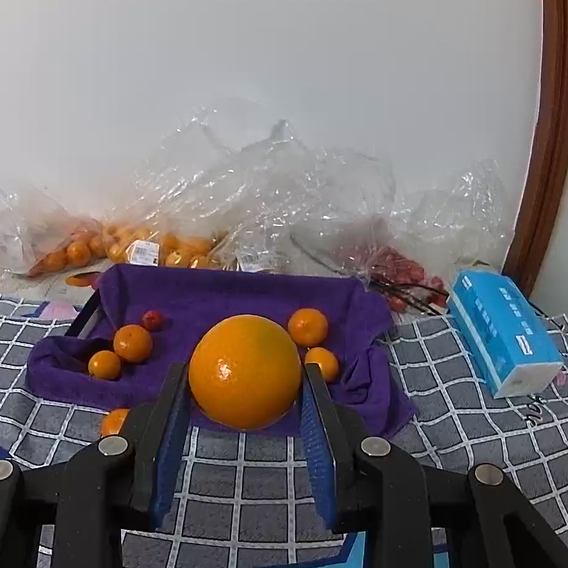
the big orange - width (inches):
1.3
sensor-to-purple towel distance (inches):
18.8
the big orange depth estimate (inches):
4.0
true distance the big orange at (245, 379) to the purple towel at (237, 302) (inches):
14.9
